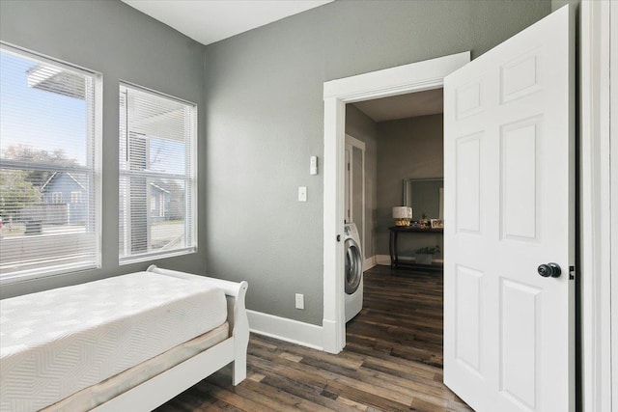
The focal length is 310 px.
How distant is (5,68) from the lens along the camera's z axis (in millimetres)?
1998

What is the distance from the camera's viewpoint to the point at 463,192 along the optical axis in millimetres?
1875

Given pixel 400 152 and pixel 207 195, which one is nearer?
pixel 207 195

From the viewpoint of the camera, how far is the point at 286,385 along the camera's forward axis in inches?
80.3

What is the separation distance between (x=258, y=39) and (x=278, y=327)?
264 cm

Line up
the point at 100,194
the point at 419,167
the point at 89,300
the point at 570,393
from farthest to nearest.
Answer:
the point at 419,167 → the point at 100,194 → the point at 89,300 → the point at 570,393

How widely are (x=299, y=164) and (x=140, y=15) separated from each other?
1.85 meters

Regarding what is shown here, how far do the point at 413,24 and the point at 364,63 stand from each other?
41 cm

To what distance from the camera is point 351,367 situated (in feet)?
7.48

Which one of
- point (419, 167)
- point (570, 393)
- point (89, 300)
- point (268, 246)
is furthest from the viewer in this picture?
point (419, 167)

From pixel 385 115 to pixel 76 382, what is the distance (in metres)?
5.51

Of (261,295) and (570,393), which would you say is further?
(261,295)

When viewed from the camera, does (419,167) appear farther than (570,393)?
Yes

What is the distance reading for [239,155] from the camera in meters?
3.06

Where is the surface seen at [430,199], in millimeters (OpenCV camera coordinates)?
(2212, -123, 5742)

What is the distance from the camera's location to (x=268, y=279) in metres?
2.88

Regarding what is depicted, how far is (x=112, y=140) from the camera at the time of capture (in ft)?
8.20

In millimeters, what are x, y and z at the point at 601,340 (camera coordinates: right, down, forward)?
(1117, 513, 1203)

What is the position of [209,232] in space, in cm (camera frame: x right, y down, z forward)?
(-104, 27, 328)

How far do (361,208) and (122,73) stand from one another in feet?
13.0

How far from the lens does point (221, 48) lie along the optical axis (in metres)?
3.15

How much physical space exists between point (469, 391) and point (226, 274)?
224cm

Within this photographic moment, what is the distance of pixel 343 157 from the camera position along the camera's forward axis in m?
2.55
